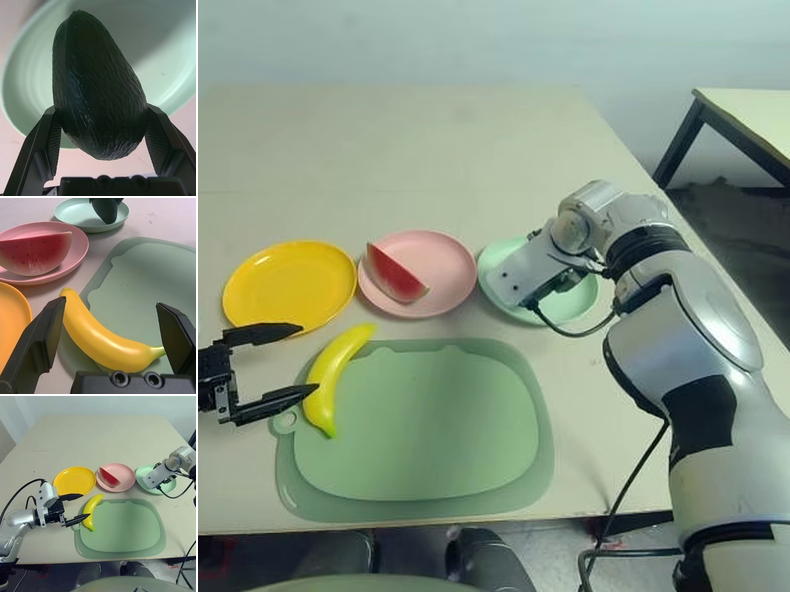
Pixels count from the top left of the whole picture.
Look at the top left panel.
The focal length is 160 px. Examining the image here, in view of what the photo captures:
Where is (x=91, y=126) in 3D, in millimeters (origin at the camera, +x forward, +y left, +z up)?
(88, 4, -15)

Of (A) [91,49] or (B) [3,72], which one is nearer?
(A) [91,49]

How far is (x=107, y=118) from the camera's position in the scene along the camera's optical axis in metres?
0.087

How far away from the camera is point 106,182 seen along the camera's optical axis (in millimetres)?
61

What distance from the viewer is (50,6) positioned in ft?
0.355

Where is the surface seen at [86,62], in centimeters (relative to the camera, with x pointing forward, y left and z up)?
(8.4, 0.6, 1.9)

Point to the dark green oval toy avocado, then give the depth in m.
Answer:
(97, 88), 0.085 m

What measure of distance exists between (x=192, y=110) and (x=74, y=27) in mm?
264

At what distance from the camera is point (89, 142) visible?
93 millimetres

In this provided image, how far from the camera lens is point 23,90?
160 mm

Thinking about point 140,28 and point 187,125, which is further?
point 187,125

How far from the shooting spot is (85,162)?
1.162ft

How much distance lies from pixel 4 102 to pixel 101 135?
4.89 inches

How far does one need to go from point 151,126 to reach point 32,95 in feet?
0.405

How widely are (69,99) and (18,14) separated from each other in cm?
7.2

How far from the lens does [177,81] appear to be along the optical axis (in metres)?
0.199

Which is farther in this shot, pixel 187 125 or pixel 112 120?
pixel 187 125

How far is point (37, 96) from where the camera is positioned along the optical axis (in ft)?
0.560
